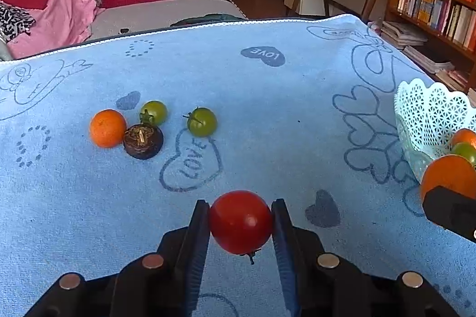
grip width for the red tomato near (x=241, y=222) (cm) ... 3.0
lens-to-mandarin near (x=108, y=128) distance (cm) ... 25.1
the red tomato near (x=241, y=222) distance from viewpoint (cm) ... 11.2
